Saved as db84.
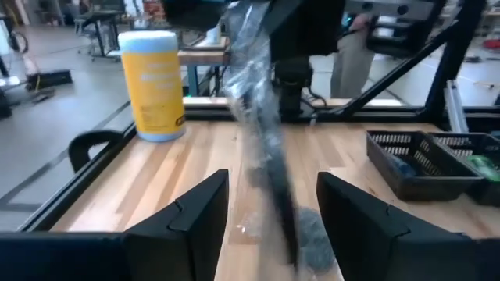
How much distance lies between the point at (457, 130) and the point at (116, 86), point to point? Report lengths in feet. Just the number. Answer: 14.0
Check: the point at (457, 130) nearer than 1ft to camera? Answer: no
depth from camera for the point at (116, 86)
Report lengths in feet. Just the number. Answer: 12.7
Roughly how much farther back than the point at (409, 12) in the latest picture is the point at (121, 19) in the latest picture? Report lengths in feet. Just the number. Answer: 16.2
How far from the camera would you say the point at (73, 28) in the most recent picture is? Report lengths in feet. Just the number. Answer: 17.1
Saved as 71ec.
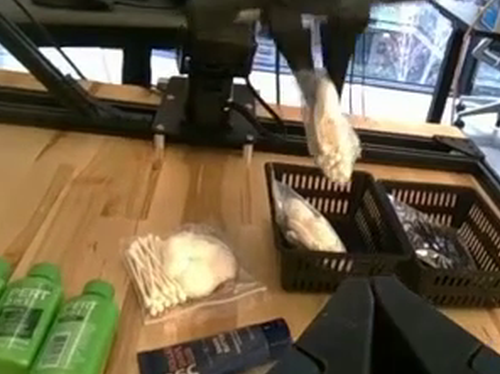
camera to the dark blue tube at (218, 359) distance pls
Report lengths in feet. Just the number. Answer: 1.2
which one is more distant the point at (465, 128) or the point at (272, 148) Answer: point at (465, 128)
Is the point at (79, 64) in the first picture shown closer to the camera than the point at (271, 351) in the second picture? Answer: no
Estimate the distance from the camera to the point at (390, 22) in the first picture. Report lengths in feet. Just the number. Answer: 0.6
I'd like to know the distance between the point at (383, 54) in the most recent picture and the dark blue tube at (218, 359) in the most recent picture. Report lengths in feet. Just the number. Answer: 11.4
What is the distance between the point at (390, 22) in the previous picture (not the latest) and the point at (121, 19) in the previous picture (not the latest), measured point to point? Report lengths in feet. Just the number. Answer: 20.2
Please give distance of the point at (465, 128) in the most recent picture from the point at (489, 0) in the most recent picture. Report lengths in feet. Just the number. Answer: 4.4
